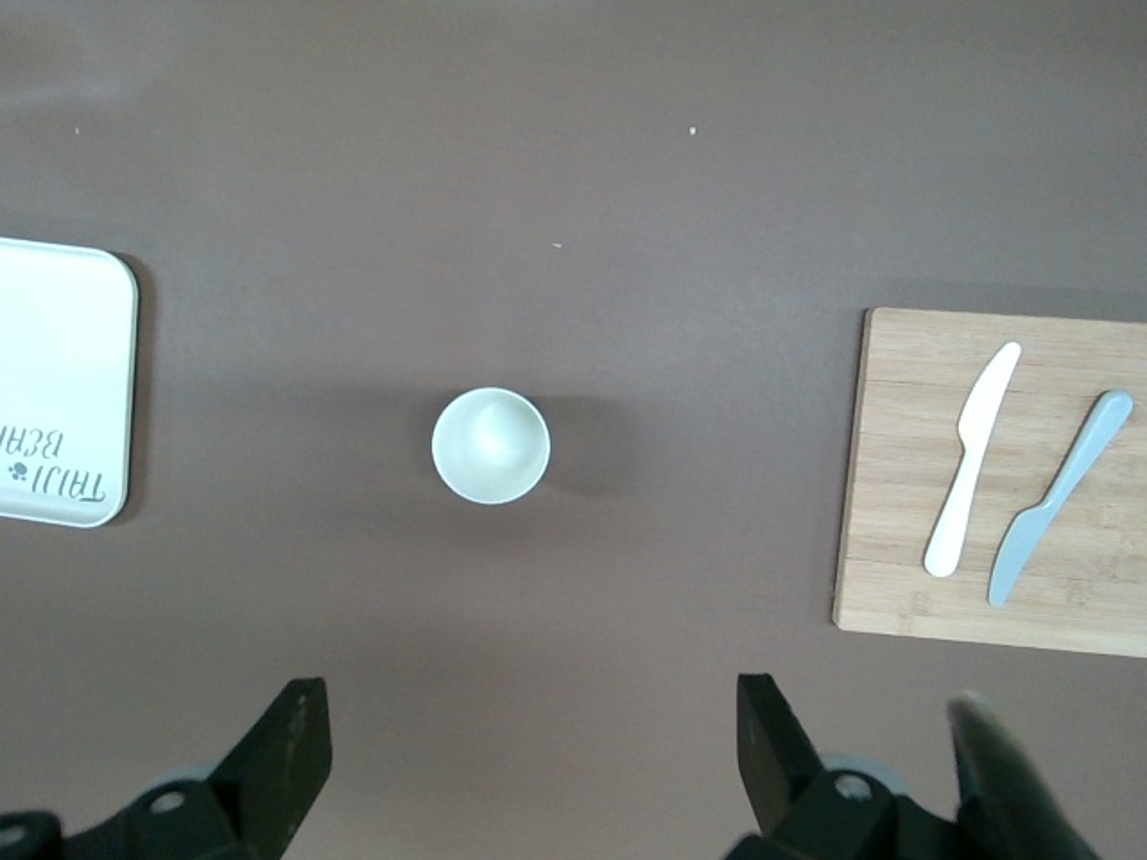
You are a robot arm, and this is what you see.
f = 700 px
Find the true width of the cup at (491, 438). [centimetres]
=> Probably around 8.5 cm.
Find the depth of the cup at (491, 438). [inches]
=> It's 20.7 in away.
